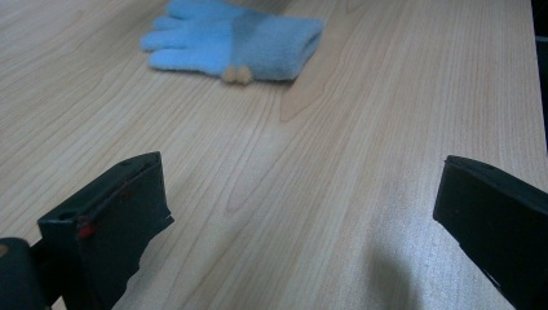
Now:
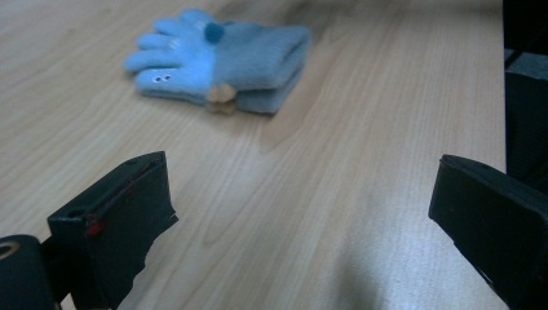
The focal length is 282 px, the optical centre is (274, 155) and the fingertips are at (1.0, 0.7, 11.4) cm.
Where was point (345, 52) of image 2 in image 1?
[363, 21]
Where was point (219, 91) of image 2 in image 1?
[235, 72]
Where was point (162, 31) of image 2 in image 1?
[175, 15]
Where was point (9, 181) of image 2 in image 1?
[24, 155]
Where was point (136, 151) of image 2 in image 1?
[151, 124]
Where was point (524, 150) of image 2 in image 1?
out of view
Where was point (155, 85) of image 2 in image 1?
[169, 64]
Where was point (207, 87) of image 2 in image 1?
[223, 67]
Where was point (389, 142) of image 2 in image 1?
[416, 109]
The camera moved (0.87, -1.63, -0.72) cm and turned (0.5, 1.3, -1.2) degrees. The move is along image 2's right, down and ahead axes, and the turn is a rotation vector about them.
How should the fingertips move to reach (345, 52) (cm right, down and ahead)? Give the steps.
In image 1: (363, 21)
Lens distortion: small
With the camera's turn undone = (363, 21) rotated by (-0.5, -1.3, 1.2) degrees = (358, 27)
Disparity in y = 27 - 52 = -25 px
Pixels from centre = 27 - 155 = -128 px
Depth = (focal length · move down - pixels from centre · move ahead) / disparity = (282 · (-1.63) - (-128) · (-0.72)) / (-25) = (-459.66 - 92.16) / (-25) = -551.82 / (-25) = 22.1 cm
Right of the camera = (x - centre x) · depth / focal length = (345 - 274) · 22.1 / 282 = 5.6 cm
Down from the camera = (y - centre y) · depth / focal length = (52 - 155) · 22.1 / 282 = -8.1 cm
From the fingertips = (right, down, depth) - fingertips = (5.6, -8.1, 22.1) - (1.0, 0.7, 11.4) = (4.6, -8.8, 10.7) cm
Between the fingers? no
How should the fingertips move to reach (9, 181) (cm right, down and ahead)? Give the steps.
In image 1: (24, 155)
Lens distortion: small
With the camera's turn undone = (24, 155) rotated by (-0.5, -1.3, 1.2) degrees = (12, 152)
Disparity in y = 152 - 181 = -29 px
Pixels from centre = 152 - 155 = -3 px
Depth = (focal length · move down - pixels from centre · move ahead) / disparity = (282 · (-1.63) - (-3) · (-0.72)) / (-29) = (-459.66 - 2.16) / (-29) = -461.82 / (-29) = 15.9 cm
Right of the camera ≈ -15.1 cm
Down from the camera ≈ 1.5 cm
From the fingertips = (right, down, depth) - fingertips = (-15.1, 1.5, 15.9) - (1.0, 0.7, 11.4) = (-16.1, 0.8, 4.5) cm
Between the fingers? no
